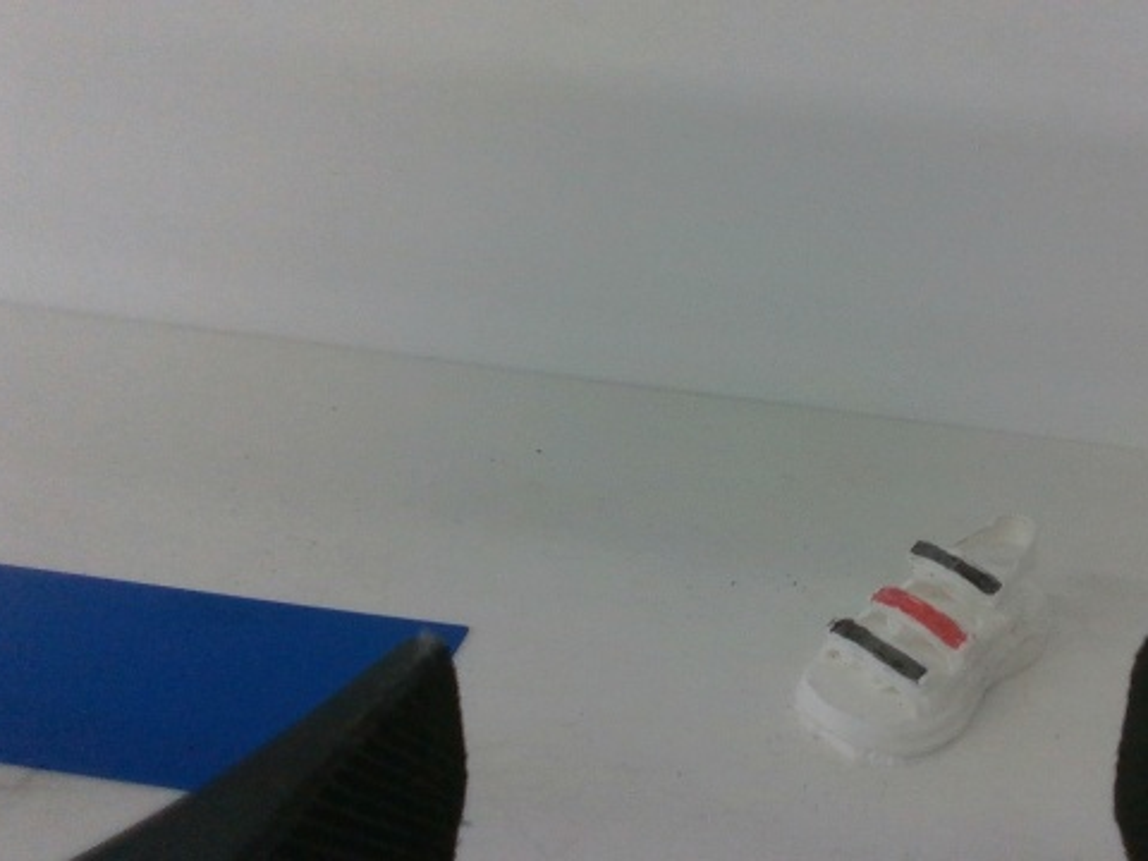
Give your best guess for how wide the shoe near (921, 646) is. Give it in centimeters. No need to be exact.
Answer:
Roughly 5cm.
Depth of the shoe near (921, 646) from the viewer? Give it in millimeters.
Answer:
Estimated at 374mm.
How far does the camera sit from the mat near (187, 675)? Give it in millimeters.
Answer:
Approximately 392mm.
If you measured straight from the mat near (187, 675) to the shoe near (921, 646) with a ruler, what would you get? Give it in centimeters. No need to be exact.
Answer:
26cm or so.
